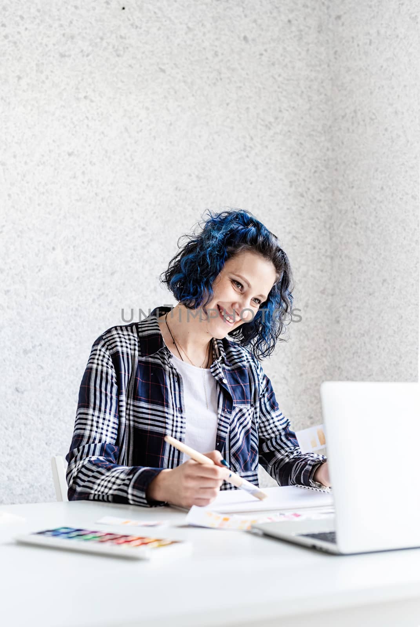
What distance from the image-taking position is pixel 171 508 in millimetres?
1116

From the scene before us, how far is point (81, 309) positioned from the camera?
212 centimetres

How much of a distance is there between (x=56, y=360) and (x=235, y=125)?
1076 mm

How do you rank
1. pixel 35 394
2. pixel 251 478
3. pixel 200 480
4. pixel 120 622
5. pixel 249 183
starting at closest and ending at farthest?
pixel 120 622, pixel 200 480, pixel 251 478, pixel 35 394, pixel 249 183

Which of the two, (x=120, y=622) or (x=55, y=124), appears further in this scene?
(x=55, y=124)

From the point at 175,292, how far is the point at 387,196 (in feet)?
3.15

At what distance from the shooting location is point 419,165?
6.82 feet

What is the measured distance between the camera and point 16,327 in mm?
2012

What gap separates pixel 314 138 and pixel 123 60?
791 mm

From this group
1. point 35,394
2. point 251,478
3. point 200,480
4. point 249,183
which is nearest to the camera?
point 200,480

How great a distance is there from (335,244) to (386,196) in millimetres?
336

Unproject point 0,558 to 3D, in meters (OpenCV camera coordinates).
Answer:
(-0.25, 0.29, 0.78)

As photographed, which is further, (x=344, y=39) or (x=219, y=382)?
(x=344, y=39)

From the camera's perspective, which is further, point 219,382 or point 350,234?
point 350,234

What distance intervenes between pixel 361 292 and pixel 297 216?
1.26ft

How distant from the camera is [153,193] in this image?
2.25m

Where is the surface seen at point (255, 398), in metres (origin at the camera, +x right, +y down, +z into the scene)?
(0.11, 0.21, 1.63)

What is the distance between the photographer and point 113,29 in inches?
86.0

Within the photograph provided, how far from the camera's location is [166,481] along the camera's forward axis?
42.4 inches

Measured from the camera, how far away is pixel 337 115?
250 cm

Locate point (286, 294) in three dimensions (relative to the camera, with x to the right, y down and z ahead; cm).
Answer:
(21, -5, 176)

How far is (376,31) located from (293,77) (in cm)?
35

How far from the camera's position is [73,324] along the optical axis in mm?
2111
